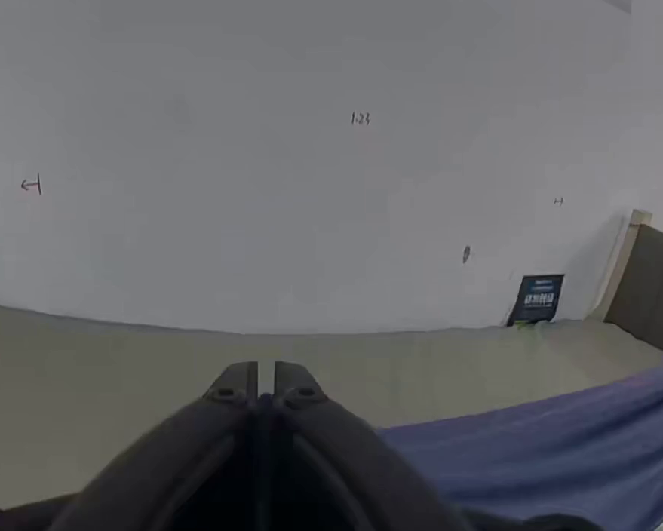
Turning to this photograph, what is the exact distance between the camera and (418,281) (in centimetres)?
101.3

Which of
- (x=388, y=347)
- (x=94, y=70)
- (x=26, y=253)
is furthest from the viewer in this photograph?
(x=388, y=347)

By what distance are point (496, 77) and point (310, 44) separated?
16.78 inches

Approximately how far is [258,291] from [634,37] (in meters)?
1.214

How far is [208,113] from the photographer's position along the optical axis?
0.722m

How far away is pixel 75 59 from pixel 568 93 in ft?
3.611

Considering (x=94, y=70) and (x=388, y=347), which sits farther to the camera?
(x=388, y=347)

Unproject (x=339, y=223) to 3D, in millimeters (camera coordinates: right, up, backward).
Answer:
(16, 86, -890)

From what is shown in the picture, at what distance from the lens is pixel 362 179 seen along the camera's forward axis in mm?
860

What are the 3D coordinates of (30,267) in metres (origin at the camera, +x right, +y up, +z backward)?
(-0.626, -0.027, -0.754)

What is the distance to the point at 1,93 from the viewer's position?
0.592 m

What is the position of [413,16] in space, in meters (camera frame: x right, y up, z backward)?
(0.177, 0.479, -0.737)

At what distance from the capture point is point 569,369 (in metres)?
0.927

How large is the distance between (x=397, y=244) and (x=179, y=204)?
476 mm

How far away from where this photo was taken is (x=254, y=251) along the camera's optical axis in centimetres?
86.5

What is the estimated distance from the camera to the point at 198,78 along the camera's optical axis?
689mm

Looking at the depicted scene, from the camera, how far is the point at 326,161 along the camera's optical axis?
0.824m

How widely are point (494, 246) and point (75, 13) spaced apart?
1056 millimetres

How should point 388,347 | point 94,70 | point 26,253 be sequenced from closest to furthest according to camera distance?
point 94,70 < point 26,253 < point 388,347

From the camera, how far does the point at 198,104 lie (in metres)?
0.709

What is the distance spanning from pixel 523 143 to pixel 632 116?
1.451ft

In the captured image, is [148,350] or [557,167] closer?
[148,350]

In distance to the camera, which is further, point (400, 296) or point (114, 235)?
point (400, 296)
